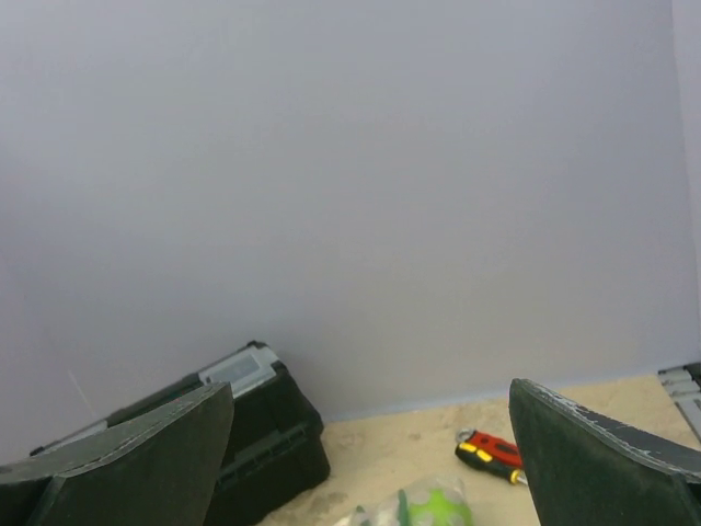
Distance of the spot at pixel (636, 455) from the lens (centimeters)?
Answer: 7.8 centimeters.
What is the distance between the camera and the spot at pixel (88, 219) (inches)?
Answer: 34.6 inches.
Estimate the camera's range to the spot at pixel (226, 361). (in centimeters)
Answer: 81.9 centimeters.
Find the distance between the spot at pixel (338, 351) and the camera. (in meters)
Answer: 0.874 meters.
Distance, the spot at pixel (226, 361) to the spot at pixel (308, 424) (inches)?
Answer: 7.5 inches.
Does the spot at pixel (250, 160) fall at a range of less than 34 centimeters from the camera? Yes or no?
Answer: No.
